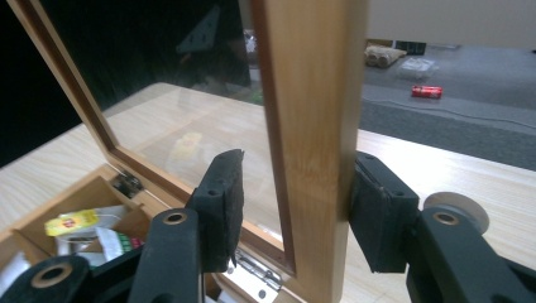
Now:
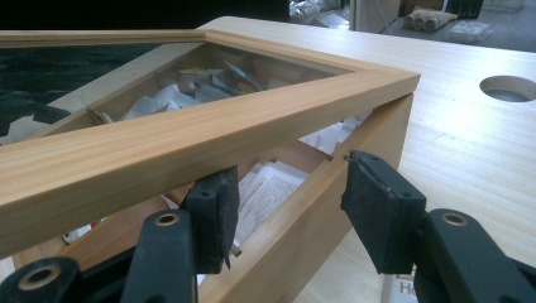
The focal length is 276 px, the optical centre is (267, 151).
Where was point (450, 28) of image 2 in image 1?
[401, 64]
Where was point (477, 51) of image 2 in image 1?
[418, 151]
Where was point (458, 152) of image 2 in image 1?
out of view
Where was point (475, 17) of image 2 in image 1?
[422, 53]
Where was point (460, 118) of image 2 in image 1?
hidden
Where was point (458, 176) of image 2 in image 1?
out of view
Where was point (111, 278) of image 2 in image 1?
on the gripper
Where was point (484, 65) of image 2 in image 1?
[426, 173]
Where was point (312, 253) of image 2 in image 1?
out of view
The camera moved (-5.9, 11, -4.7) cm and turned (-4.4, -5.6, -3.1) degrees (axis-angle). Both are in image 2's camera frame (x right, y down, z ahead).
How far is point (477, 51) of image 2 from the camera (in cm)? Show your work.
In image 1: (418, 151)
Lens distortion: small
Corrected for the turn = (418, 151) rotated by (4.4, 5.6, 3.1) degrees = (456, 139)
Disparity in y = 139 − 51 = 88 px
Pixels from centre = 139 − 151 = -12 px
Depth = (focal length × move down − pixels from centre × move ahead) ÷ disparity = (276 × 11 − (-12) × (-4.7)) ÷ 88 = (3036 − 56.4) ÷ 88 = 2979.6 ÷ 88 = 33.9 cm
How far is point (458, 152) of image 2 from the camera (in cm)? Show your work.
In image 1: out of view, so can't triangulate
Depth by eye ≈ 23.0 cm
